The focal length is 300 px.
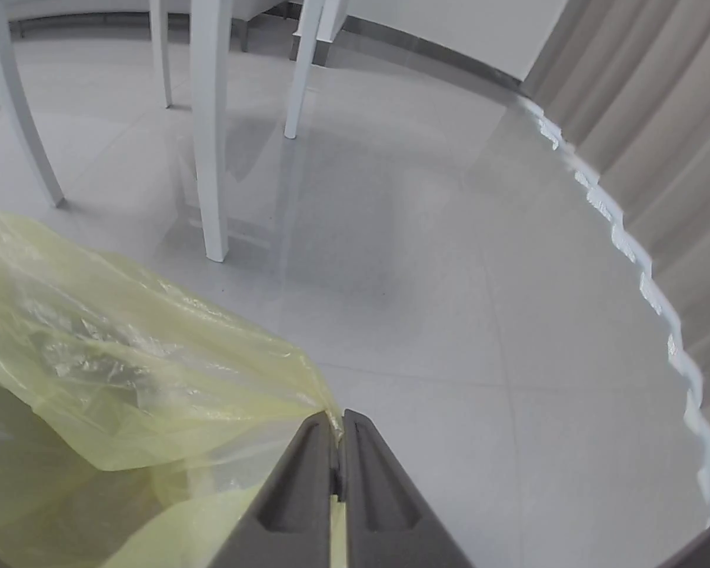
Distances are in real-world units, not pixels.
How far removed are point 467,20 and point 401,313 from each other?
1745mm

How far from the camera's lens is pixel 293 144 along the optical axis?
0.62 metres

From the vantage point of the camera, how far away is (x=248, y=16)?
0.76 meters

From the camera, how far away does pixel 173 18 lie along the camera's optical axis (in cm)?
91.4

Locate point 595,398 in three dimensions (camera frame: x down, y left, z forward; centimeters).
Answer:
(22.2, -45.2, 47.4)

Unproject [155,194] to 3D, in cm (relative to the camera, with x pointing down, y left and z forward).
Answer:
(-15.0, 34.5, 44.8)

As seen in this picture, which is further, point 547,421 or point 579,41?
point 579,41

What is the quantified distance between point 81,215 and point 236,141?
1.129 feet

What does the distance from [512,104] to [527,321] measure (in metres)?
1.47

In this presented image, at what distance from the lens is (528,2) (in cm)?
111.8

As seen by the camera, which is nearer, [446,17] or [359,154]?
[359,154]

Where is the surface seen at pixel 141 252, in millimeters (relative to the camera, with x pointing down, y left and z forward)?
(-42, 315, 387)

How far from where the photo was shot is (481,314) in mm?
506

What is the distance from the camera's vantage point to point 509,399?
0.43 meters

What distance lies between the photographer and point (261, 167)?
555 millimetres

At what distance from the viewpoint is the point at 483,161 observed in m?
0.84

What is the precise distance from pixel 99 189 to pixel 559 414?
0.88 m

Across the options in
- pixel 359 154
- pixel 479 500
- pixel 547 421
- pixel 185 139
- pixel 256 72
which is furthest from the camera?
pixel 256 72

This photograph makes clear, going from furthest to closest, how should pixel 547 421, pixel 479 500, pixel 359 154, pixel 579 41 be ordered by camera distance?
pixel 579 41 → pixel 359 154 → pixel 547 421 → pixel 479 500

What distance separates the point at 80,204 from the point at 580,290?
1043mm

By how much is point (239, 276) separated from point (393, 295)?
233mm

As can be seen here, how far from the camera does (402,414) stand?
378 millimetres

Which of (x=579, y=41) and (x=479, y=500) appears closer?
(x=479, y=500)
